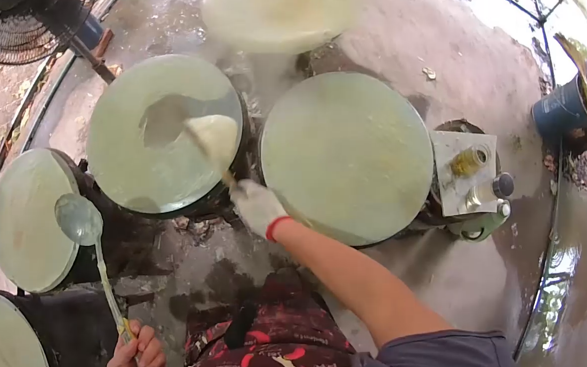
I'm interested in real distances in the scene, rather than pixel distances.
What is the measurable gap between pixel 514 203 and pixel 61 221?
213.4 centimetres

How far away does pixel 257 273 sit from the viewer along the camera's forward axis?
1350mm

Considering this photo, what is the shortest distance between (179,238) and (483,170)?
1.339 metres

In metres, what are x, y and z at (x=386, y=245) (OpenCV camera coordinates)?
(0.458, 0.303, 1.435)

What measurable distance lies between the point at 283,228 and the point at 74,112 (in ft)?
5.507

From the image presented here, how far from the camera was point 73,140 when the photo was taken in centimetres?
142.4

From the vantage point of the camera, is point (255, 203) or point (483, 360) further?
point (255, 203)

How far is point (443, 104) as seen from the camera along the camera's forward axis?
5.453ft

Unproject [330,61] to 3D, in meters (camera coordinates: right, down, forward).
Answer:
(0.225, -0.698, 1.673)

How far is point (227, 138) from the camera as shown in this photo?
2.053 ft

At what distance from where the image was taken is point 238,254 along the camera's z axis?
1.388 metres

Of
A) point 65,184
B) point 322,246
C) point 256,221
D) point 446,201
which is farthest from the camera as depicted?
point 446,201

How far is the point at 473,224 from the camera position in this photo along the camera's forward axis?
1277mm

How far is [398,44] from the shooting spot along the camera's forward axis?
5.706 feet

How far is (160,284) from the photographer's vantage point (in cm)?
132.0

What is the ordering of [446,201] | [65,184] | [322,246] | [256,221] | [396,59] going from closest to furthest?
[322,246] < [256,221] < [65,184] < [446,201] < [396,59]

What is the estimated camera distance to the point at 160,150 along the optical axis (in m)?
0.633

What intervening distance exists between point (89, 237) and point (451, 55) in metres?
2.177

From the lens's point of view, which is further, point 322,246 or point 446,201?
point 446,201

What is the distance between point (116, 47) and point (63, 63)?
1.538 feet

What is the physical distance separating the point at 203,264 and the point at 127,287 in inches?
16.57

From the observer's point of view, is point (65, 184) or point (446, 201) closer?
point (65, 184)

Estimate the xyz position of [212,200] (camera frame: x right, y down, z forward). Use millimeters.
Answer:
(-174, 38, 653)
